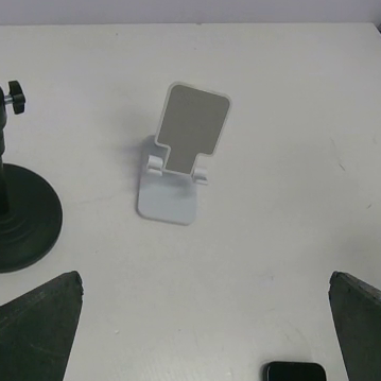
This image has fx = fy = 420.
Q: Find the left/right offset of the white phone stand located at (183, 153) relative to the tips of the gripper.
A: Left 1.0 inches.
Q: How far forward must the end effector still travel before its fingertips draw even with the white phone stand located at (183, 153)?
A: 10.1 inches.
